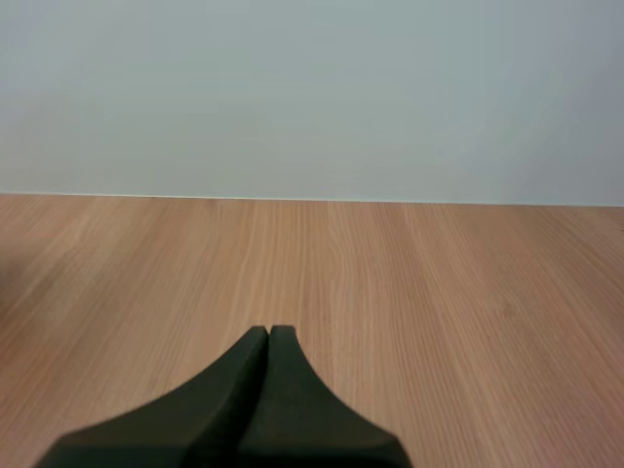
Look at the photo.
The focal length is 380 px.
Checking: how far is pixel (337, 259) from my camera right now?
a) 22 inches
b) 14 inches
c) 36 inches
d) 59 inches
b
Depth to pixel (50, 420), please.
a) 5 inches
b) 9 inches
b
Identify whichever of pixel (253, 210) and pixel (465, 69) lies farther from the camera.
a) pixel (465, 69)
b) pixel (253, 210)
b
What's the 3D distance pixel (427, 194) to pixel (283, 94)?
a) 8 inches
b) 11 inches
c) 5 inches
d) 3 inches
a
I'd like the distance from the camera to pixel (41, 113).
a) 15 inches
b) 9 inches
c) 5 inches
a
